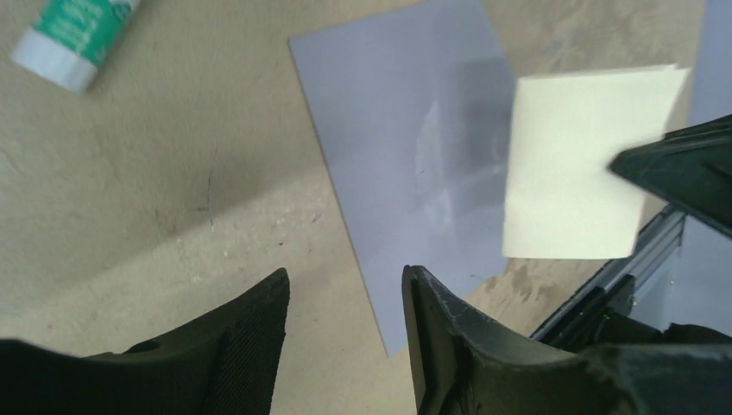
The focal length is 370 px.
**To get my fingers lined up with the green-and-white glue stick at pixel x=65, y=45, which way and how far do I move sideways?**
Best guess: 9.0cm to the left.

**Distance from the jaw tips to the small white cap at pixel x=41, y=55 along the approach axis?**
Estimated 3.3cm.

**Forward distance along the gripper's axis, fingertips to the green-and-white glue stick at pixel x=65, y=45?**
Estimated 3.7cm.

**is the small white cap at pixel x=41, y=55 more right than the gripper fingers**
no

